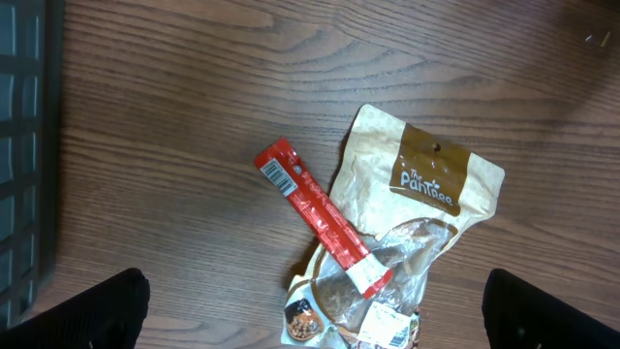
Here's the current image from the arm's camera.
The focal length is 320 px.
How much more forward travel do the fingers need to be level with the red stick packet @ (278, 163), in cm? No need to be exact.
Looks like 18 cm.
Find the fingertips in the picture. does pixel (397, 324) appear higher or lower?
Pixel (397, 324) is lower in the picture.
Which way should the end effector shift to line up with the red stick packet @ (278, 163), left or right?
From what I can see, left.
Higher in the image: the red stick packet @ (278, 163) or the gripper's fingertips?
The red stick packet @ (278, 163) is higher in the image.
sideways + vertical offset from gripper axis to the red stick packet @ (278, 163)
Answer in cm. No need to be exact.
Go 3 cm to the left and 4 cm down.
